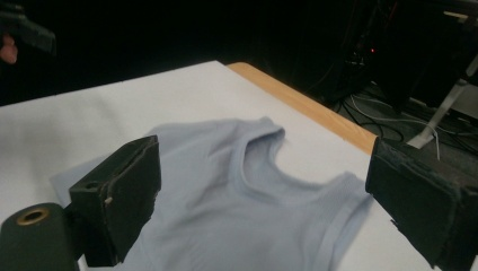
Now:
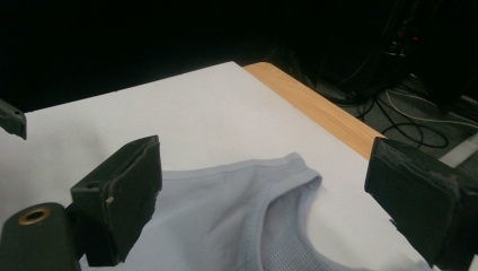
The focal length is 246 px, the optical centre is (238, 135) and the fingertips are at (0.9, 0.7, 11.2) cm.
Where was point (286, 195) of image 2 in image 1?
[260, 144]
